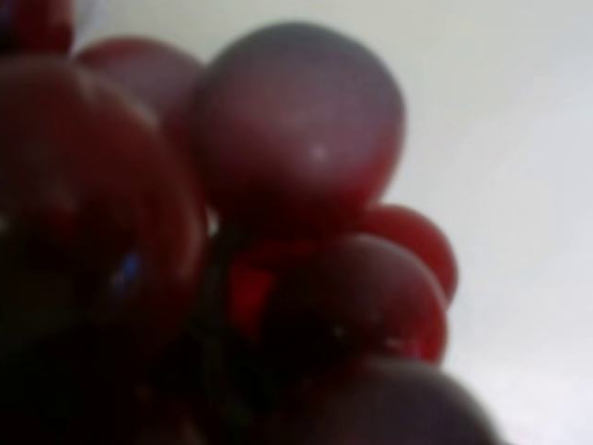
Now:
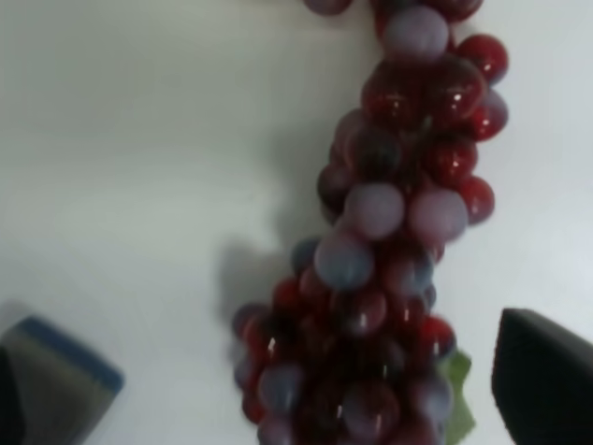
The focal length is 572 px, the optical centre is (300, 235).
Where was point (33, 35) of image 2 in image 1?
[218, 23]
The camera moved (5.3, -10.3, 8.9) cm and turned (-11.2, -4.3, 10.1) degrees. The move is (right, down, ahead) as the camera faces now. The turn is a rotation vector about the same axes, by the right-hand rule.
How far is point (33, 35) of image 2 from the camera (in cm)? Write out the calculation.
Match in image 1: (218, 23)
Lens distortion: small
Without the rotation = (218, 23) rotated by (11.2, 4.3, -10.1) degrees = (206, -96)
Parallax in x = 206 - 33 = 173 px
Pixels from centre = 206 - 300 = -94 px
Depth = (focal length * move right - pixels from centre * move ahead) / parallax = (572 * 5.3 - (-94) * 8.9) / 173 = (3031.6 - (-836.6)) / 173 = 3868.2 / 173 = 22.4 cm
